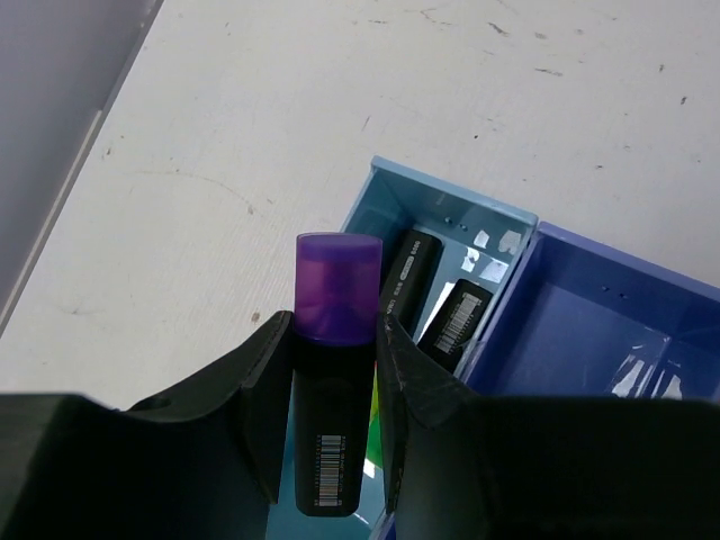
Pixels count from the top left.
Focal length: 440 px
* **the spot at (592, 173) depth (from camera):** 23.3 cm.
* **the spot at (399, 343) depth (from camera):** 11.2 cm.
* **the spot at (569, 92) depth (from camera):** 24.5 cm.
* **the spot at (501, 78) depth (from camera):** 26.1 cm.
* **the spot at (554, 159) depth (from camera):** 24.1 cm.
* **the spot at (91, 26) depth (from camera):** 37.2 cm.
